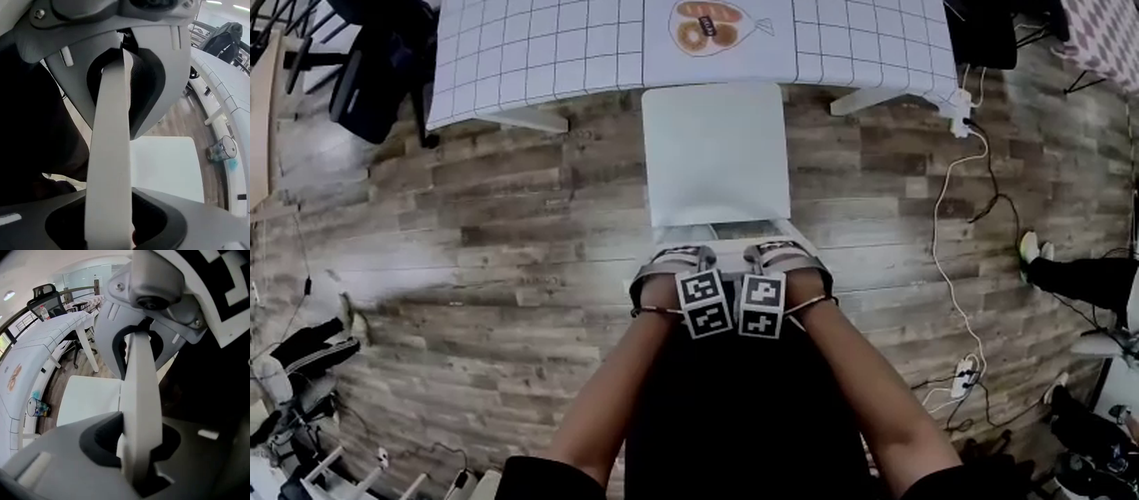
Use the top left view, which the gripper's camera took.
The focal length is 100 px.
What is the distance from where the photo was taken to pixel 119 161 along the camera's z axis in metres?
0.049

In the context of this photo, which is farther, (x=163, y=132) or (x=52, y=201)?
(x=163, y=132)

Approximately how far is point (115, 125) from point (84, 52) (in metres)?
0.049

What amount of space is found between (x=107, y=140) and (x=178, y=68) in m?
0.067

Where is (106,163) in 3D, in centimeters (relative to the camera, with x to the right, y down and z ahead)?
(-1.0, 2.0, 4.8)

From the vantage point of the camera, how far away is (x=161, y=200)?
6.2 cm

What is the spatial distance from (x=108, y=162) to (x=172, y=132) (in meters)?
1.120

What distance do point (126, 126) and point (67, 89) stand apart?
2.01 inches

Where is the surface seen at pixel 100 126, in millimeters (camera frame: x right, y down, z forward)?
(-15, 1, 60)

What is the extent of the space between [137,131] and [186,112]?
4.448 ft

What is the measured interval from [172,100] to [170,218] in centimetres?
8.3

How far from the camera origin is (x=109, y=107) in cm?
6.9

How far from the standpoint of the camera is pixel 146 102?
80 mm

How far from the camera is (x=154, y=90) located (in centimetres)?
7.4

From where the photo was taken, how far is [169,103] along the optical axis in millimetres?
82

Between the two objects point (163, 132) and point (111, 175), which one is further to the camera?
point (163, 132)

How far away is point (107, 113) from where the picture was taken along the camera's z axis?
0.216 ft

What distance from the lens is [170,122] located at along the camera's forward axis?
1.098 metres

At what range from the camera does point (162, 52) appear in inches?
2.11

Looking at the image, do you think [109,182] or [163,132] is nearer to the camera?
[109,182]

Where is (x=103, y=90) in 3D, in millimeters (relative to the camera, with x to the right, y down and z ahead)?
(-17, -28, 78)
